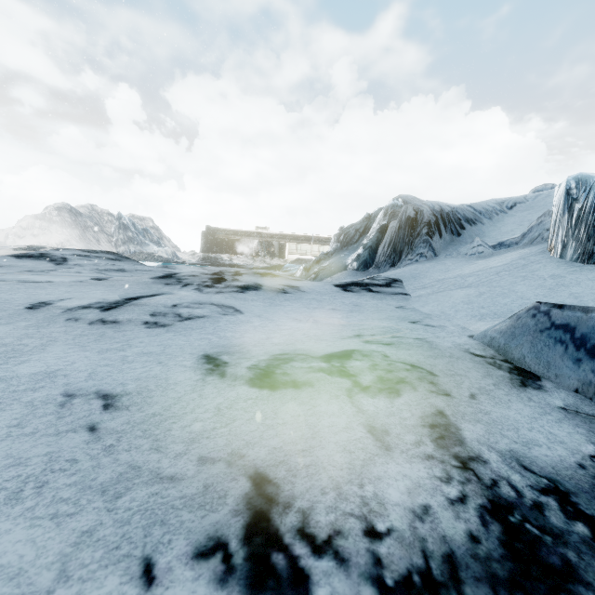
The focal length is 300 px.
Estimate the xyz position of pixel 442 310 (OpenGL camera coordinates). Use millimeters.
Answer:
(2124, -198, -4371)

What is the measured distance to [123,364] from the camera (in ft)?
6.32

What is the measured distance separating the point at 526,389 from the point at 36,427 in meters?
2.71

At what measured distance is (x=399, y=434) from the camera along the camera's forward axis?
1.27m

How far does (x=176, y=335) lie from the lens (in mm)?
2604

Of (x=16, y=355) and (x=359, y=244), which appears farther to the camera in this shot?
(x=359, y=244)

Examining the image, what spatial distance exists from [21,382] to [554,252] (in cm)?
773

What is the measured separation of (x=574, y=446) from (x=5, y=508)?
2.20 metres

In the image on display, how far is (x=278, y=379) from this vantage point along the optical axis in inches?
66.6

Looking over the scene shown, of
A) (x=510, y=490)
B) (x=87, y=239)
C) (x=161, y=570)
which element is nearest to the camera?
(x=161, y=570)

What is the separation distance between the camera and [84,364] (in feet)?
6.23

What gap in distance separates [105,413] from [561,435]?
218 centimetres

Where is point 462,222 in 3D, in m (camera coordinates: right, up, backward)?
(5.87, 2.66, -10.58)

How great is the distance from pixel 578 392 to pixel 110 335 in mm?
3561

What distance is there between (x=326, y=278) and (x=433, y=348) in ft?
34.0

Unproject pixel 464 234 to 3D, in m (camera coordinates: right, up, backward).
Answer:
(5.68, 2.14, -10.13)

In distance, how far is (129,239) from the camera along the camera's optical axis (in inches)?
1357

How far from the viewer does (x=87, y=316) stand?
302 cm

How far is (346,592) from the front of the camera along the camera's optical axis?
68cm

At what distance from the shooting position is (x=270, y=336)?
8.91 feet

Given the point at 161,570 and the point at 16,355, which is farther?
the point at 16,355

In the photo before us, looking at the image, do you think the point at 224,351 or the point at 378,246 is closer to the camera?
the point at 224,351

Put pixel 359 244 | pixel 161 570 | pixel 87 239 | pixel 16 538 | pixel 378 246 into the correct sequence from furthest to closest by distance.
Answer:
pixel 87 239 > pixel 359 244 > pixel 378 246 > pixel 16 538 > pixel 161 570
